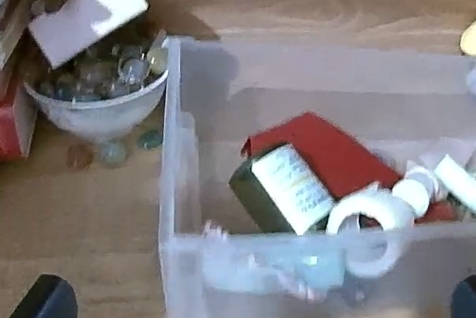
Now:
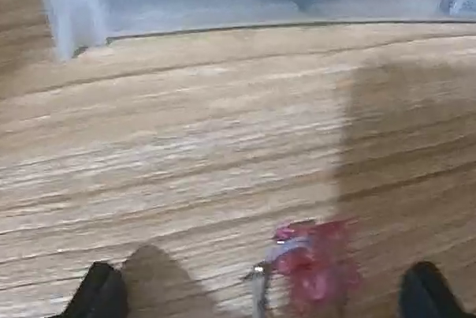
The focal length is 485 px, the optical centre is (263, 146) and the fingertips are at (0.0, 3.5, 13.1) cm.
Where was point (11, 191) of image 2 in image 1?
out of view
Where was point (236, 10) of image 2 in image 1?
[303, 310]
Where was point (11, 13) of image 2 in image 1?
[123, 285]
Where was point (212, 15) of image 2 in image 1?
[285, 312]
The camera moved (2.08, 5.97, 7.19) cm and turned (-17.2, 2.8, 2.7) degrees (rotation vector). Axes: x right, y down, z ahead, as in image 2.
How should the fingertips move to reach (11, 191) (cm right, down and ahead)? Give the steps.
Match in image 1: out of view, so can't triangulate
Depth ≈ 13.6 cm
Right of the camera ≈ -7.9 cm
Down from the camera ≈ 1.4 cm
Offset = (right, down, depth) - fingertips = (-7.9, 1.4, 13.6) - (0.0, 3.5, 13.1) = (-7.9, -2.1, 0.5) cm
Is that point where the fingertips would close? no
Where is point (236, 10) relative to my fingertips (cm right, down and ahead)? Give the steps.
Match in image 1: (303, 310)
Lens distortion: too large to triangulate
Depth ≈ 17.5 cm
Right of the camera = (x - centre x) · depth / focal length = (236 - 263) · 17.5 / 485 = -1.0 cm
Down from the camera = (y - centre y) · depth / focal length = (10 - 146) · 17.5 / 485 = -4.9 cm
Offset = (right, down, depth) - fingertips = (-1.0, -4.9, 17.5) - (0.0, 3.5, 13.1) = (-1.0, -8.4, 4.4) cm
Is that point where the fingertips would close? no
